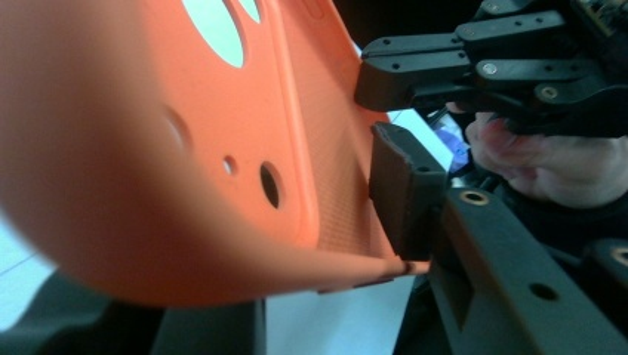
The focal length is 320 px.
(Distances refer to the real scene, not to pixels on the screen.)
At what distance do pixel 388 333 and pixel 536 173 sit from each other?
15.3cm

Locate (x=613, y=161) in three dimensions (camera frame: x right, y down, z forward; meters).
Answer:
(0.143, -0.007, 0.151)

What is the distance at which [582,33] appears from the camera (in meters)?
0.129

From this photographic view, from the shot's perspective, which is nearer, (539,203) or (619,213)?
(619,213)

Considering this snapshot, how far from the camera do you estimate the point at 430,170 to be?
86 millimetres

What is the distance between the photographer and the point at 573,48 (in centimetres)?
13.2

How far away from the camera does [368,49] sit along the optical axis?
12.1 centimetres

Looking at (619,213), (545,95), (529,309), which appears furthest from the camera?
(619,213)

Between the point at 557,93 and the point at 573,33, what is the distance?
4.0cm

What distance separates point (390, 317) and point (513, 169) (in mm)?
144

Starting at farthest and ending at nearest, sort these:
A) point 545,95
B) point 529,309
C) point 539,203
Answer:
point 539,203 > point 545,95 > point 529,309

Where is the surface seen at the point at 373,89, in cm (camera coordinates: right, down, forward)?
(2.3, -3.3, 12.2)

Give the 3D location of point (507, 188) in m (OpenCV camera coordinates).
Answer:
(0.136, 0.008, 0.223)

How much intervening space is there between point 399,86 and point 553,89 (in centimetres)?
5.6

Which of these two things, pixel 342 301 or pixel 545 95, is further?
pixel 342 301

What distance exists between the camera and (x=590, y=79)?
0.389ft

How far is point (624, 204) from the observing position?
172mm

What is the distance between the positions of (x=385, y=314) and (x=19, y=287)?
0.224 metres

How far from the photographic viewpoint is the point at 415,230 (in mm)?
90

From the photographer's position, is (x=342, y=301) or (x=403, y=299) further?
(x=403, y=299)

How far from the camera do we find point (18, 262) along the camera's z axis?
0.446ft

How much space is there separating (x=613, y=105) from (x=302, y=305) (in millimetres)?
187

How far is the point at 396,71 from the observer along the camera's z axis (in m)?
0.114
